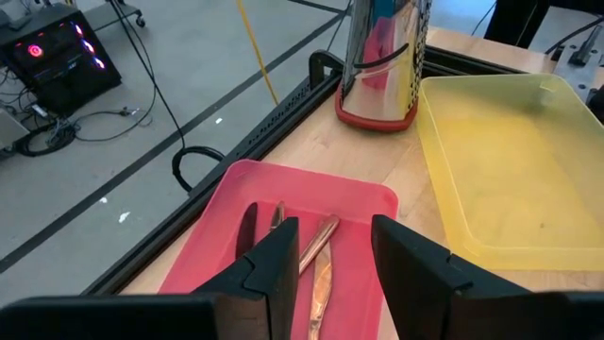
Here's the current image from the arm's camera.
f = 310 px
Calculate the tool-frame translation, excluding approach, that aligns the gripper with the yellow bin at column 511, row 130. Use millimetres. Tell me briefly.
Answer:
The gripper should go 283 mm right and 35 mm down.
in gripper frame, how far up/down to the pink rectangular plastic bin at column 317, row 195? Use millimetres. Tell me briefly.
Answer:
Move the gripper 89 mm down.
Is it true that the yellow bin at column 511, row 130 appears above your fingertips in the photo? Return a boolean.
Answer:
True.
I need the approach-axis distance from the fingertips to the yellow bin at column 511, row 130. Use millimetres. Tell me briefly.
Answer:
Still 331 mm.
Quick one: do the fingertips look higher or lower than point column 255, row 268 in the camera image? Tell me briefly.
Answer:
The fingertips are higher in the camera image.
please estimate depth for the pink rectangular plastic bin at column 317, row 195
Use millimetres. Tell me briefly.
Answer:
Roughly 353 mm from the viewpoint.
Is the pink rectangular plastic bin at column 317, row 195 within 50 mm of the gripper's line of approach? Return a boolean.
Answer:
False
